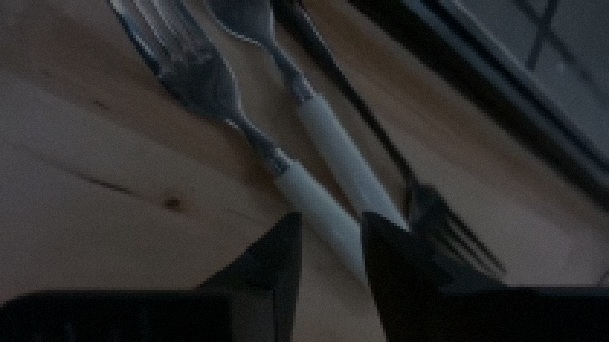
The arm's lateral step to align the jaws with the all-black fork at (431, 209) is 55 mm right.
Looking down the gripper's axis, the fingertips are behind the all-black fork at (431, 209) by 47 mm.
